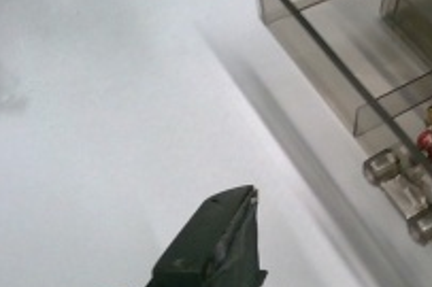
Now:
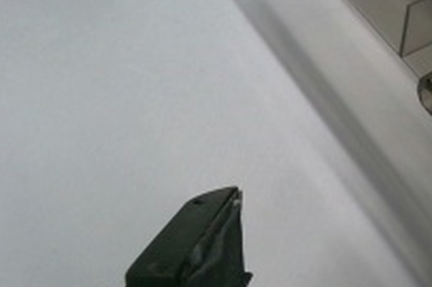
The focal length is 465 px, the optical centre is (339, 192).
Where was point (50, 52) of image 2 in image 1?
[105, 97]
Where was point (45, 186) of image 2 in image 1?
[109, 202]
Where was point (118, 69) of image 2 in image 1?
[160, 113]
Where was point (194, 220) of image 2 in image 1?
on the gripper
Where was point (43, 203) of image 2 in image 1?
[109, 215]
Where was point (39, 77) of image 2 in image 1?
[98, 118]
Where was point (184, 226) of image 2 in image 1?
on the gripper
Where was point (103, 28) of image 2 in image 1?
[146, 80]
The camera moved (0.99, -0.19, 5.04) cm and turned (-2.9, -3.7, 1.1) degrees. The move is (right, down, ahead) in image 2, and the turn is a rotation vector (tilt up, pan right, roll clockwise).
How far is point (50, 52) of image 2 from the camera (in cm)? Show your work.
In image 1: (105, 97)
Lens distortion: small
With the camera's turn undone = (105, 97) rotated by (2.9, 3.7, -1.1) degrees = (137, 80)
Disparity in x = 137 − 50 = 87 px
Pixels from centre = 137 − 339 = -202 px
Depth = (focal length × move right − pixels from centre × move ahead) ÷ disparity = (465 × 0.99 − (-202) × 5.04) ÷ 87 = (460.35 − (-1018.08)) ÷ 87 = 1478.43 ÷ 87 = 17.0 cm
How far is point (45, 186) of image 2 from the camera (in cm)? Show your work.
In image 1: (109, 202)
Lens distortion: small
With the camera's turn undone = (109, 202) rotated by (2.9, 3.7, -1.1) degrees = (145, 183)
Disparity in x = 145 − 45 = 100 px
Pixels from centre = 145 − 339 = -194 px
Depth = (focal length × move right − pixels from centre × move ahead) ÷ disparity = (465 × 0.99 − (-194) × 5.04) ÷ 100 = (460.35 − (-977.76)) ÷ 100 = 1438.11 ÷ 100 = 14.4 cm
